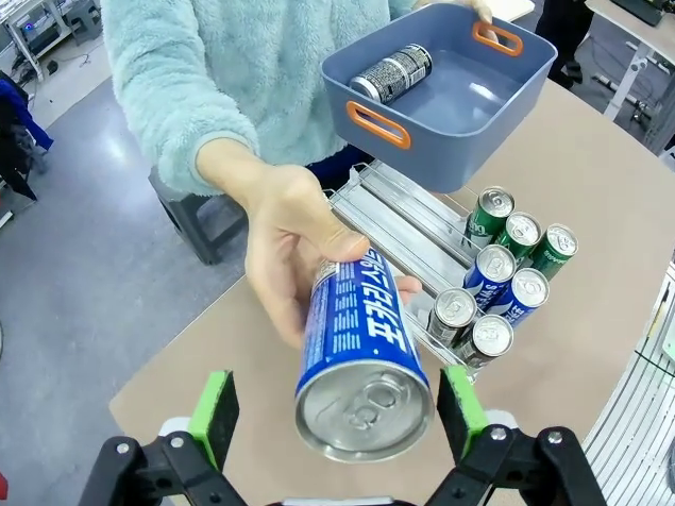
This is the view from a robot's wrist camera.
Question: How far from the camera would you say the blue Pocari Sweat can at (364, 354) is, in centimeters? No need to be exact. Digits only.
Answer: 14

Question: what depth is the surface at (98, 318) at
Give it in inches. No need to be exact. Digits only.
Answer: 62

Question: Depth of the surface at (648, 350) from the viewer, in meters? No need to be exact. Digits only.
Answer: 0.62

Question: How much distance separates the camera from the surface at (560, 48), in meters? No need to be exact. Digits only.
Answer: 1.60

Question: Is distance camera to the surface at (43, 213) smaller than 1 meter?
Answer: no

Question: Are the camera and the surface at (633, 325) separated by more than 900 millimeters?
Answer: no

